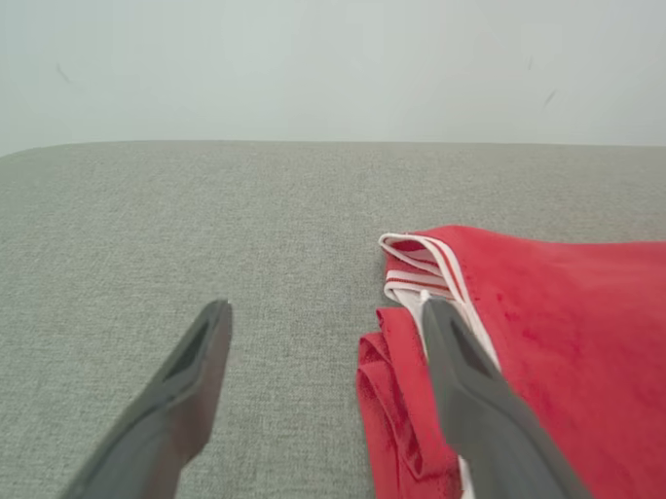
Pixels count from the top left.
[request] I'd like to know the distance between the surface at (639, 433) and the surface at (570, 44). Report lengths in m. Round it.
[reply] roughly 0.52 metres
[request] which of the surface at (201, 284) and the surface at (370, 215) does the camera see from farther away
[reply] the surface at (370, 215)
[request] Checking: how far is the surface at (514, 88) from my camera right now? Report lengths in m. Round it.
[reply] roughly 0.59 metres
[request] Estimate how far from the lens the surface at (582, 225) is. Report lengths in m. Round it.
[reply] roughly 0.29 metres
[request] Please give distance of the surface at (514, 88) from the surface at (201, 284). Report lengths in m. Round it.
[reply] roughly 0.49 metres
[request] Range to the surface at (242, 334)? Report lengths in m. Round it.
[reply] roughly 0.21 metres
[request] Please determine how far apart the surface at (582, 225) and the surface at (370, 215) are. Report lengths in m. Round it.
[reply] roughly 0.13 metres
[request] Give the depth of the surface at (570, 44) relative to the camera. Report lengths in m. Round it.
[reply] roughly 0.56 metres
